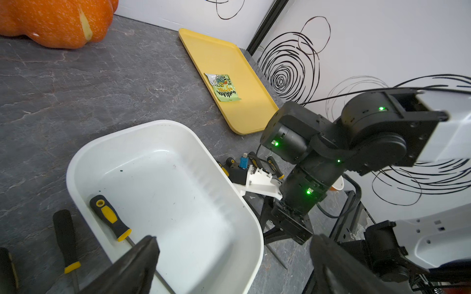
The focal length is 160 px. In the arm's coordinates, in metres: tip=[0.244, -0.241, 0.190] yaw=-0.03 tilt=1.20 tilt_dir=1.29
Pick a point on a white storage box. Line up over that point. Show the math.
White storage box: at (163, 153)
Spot straight below the gripper: (160, 264)
Offset right in the picture: about -0.037 m
Offset up in the picture: about 0.153 m
Picture right, in the arm's axes = (cos(yaw), sin(yaw)) = (cos(-0.03), sin(-0.03)) = (1.000, -0.030)
Picture up, in the arm's axes = (-sin(yaw), cos(yaw)) = (0.030, 1.000)
Move = offset right * picture right + offset up * picture up = -0.037 * (1.000, -0.030) + 0.153 * (0.030, 1.000) = (-0.032, 0.154) m
Target = tip + move = (0.244, -0.241) + (-0.032, 0.154) = (0.212, -0.087) m
Distance to move = sqrt((-0.032)^2 + 0.154^2) = 0.157 m
Already lined up (within 0.02 m)? 0.157 >= 0.02, so no
